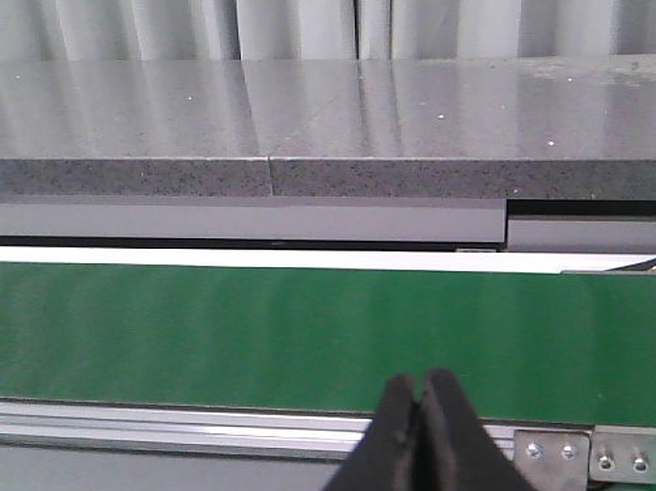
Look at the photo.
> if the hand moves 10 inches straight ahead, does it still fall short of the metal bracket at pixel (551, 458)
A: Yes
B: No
B: No
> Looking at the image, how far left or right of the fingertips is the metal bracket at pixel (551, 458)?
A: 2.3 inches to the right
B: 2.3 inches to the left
A: 2.3 inches to the right
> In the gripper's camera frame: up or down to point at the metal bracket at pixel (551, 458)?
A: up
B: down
B: down
